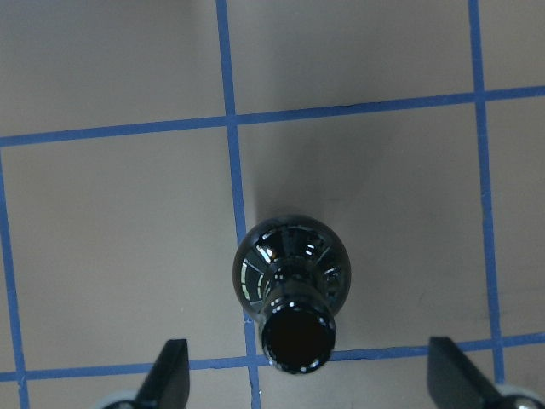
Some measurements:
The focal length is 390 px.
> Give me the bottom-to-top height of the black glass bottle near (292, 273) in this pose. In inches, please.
9.8
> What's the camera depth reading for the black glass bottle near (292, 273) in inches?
7.7
